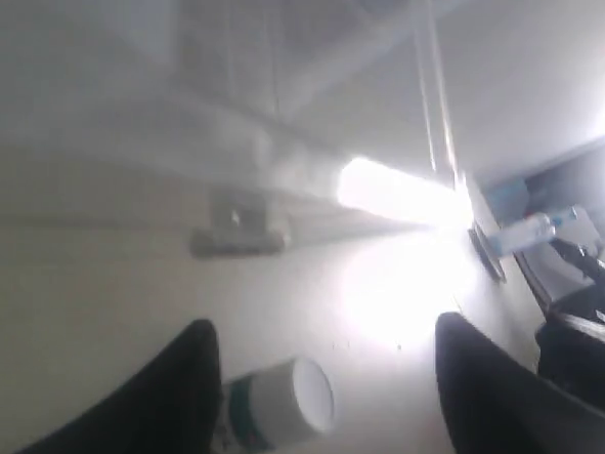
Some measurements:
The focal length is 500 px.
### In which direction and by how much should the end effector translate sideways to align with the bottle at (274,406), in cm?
To line the gripper up with the bottle at (274,406), it needs to move 2.2 centimetres to the left.

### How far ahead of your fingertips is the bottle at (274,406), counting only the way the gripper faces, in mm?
Along the tool axis, the bottle at (274,406) sits beyond the tool tip by 65 millimetres.

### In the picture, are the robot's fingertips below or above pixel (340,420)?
In the picture, the robot's fingertips are above pixel (340,420).

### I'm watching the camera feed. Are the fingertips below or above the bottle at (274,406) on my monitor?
In the photo, the fingertips are above the bottle at (274,406).

